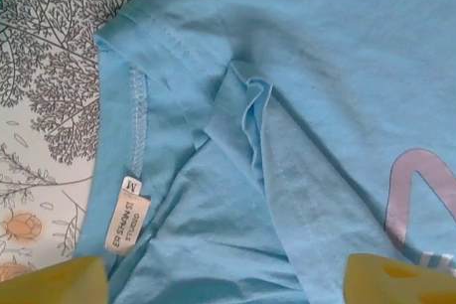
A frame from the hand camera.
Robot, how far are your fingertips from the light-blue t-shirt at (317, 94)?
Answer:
11.7 centimetres.
